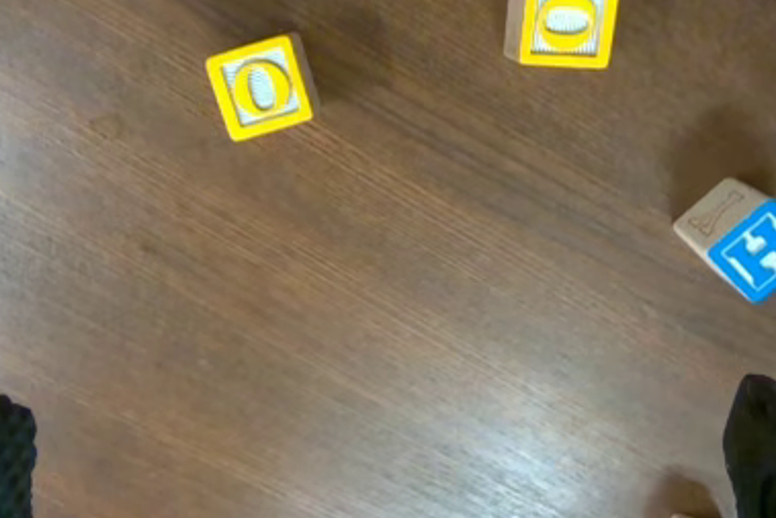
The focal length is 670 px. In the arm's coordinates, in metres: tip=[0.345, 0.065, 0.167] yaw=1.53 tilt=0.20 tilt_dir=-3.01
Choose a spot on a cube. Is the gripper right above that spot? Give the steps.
Cube: at (738, 226)
Spot straight below the gripper: (372, 165)
Offset right in the picture ~ 0.133 m
Offset up in the picture ~ -0.014 m
Picture right, in the arm's axes = (cos(yaw), sin(yaw)) = (cos(1.53), sin(1.53)) = (0.041, 0.999)
Picture up, in the arm's axes = (-sin(yaw), cos(yaw)) = (-0.999, 0.041)
Move = offset right * picture right + offset up * picture up = 0.133 * (0.041, 0.999) + (-0.014) * (-0.999, 0.041) = (0.019, 0.132) m
Target = tip + move = (0.345, 0.065) + (0.019, 0.132) = (0.364, 0.197) m
Length of the move = sqrt(0.019**2 + 0.132**2) = 0.133 m
Lined up (within 0.02 m)? 0.133 >= 0.02, so no
